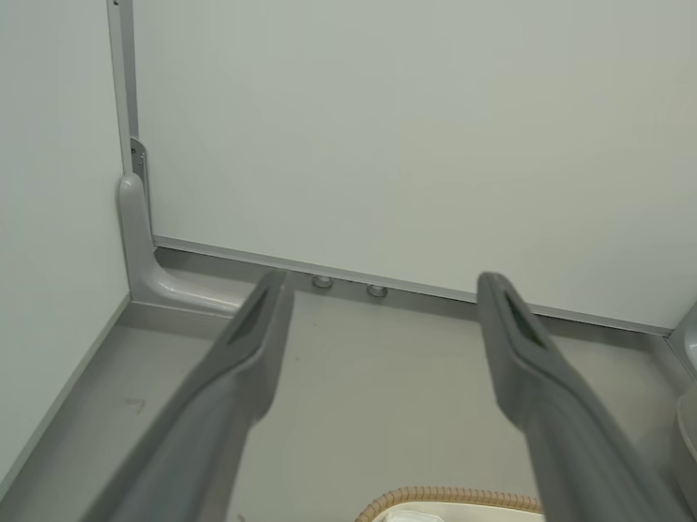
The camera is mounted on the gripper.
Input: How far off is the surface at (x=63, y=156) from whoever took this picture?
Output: 412 mm
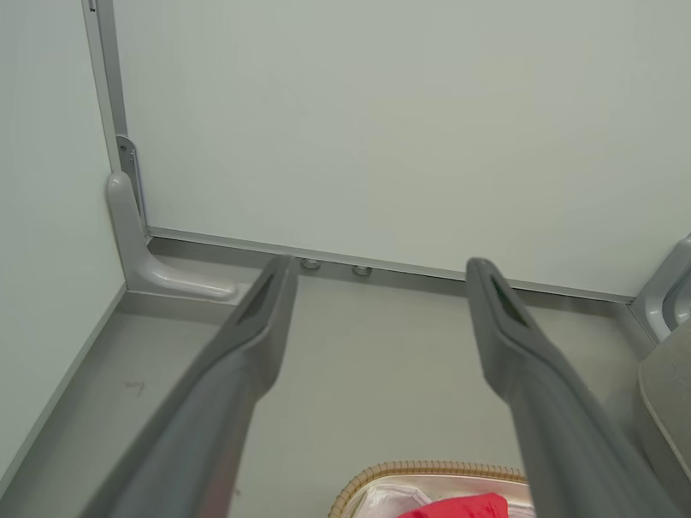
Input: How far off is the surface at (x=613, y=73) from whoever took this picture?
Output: 537 mm
